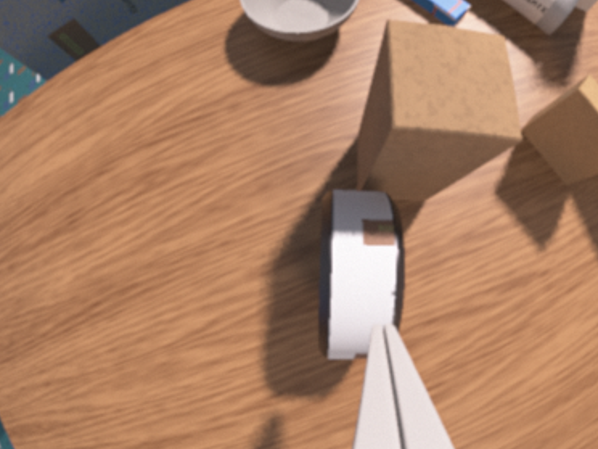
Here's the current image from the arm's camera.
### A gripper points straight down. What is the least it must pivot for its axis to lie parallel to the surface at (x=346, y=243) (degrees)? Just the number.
71

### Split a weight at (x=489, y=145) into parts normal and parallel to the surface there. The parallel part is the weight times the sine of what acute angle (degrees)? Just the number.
90

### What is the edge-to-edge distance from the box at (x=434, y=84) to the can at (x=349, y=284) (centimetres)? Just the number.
0.5

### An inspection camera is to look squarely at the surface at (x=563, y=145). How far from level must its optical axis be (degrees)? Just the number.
0

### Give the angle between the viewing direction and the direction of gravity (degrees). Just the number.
7

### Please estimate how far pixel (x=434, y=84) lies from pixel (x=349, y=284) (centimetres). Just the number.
8.0

